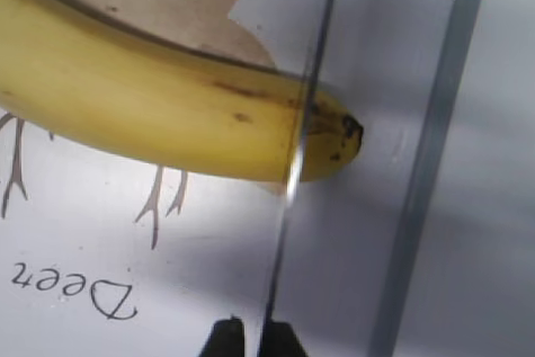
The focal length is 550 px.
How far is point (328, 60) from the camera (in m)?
0.176
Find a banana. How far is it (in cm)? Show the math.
Position in the image: (124, 94)
Edge pixels: (57, 133), (101, 22)
Size in pixels = sqrt((101 - 57)^2 + (133 - 22)^2) = 119 px
Actual size: about 3.2 cm
Distance from the camera = focal length * actual size / size in pixels = 550 * 3.2 / 119 = 14.8 cm
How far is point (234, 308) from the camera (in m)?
0.193
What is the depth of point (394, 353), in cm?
19.7
